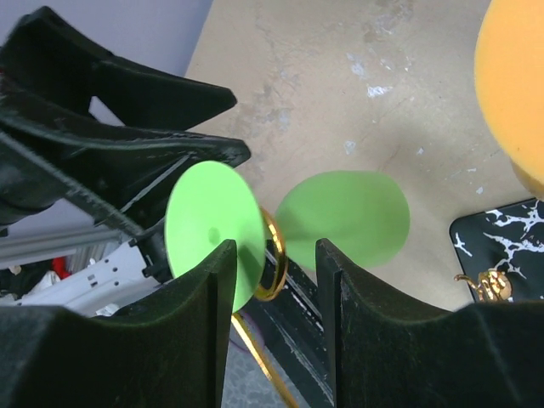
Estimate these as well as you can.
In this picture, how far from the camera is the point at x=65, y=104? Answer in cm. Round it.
19 cm
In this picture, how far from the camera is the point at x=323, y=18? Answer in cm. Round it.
41 cm
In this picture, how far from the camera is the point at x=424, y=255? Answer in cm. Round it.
37 cm
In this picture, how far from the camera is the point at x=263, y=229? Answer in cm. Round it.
14 cm
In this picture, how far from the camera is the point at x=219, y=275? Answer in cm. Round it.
10 cm
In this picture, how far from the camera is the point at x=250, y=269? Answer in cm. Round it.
15 cm
